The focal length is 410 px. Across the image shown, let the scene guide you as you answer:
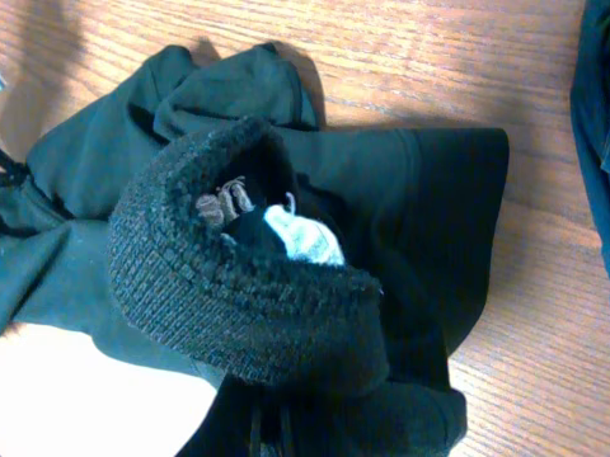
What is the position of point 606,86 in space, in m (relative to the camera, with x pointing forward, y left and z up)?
(0.236, -0.162, 0.076)

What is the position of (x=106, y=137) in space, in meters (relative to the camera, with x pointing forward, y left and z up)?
(0.338, 0.171, 0.078)

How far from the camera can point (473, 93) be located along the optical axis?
27.3 cm

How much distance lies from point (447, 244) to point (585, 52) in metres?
0.13

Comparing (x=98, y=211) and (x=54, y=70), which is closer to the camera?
(x=98, y=211)

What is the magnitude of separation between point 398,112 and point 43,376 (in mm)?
407

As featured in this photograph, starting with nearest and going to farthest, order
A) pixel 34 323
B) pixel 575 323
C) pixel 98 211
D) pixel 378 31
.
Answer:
pixel 575 323, pixel 378 31, pixel 98 211, pixel 34 323

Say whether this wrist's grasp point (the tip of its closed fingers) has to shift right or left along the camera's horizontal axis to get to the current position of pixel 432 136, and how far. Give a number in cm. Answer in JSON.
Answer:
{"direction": "right", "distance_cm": 8.7}

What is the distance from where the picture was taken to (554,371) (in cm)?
25.4

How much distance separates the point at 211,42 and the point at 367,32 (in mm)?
130

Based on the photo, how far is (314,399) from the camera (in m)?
0.07

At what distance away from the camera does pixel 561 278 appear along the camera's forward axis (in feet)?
0.83

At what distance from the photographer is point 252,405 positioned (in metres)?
0.07

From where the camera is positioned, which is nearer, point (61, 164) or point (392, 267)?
point (392, 267)

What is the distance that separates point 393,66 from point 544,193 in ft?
0.41

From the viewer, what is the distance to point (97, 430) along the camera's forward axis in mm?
362

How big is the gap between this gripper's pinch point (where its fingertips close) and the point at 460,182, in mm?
205

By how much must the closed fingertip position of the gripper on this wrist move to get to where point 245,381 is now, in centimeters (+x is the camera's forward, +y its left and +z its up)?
(-2.2, 0.1, 0.7)

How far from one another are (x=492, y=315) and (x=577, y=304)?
0.04 meters

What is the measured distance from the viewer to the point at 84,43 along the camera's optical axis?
38.4cm

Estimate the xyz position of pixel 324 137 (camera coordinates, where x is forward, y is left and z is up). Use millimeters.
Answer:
(284, -13, 62)

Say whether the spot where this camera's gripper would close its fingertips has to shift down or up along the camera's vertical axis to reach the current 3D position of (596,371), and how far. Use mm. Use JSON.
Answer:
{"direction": "down", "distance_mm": 46}

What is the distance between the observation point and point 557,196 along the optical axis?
0.26 meters

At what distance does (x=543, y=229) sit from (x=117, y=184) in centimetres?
31.5

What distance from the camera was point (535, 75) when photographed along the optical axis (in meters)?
0.26

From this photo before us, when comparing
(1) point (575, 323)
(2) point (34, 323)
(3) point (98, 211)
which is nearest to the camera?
(1) point (575, 323)

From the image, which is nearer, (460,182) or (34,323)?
(460,182)
